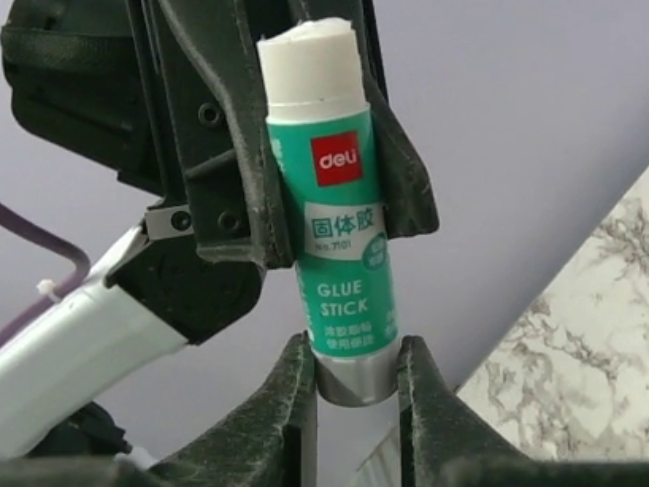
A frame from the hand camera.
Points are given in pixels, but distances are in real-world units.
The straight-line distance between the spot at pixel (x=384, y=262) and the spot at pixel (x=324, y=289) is 13 millimeters.
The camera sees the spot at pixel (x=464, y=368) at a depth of 795 millimeters.
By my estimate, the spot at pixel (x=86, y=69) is 252 millimeters from the camera.
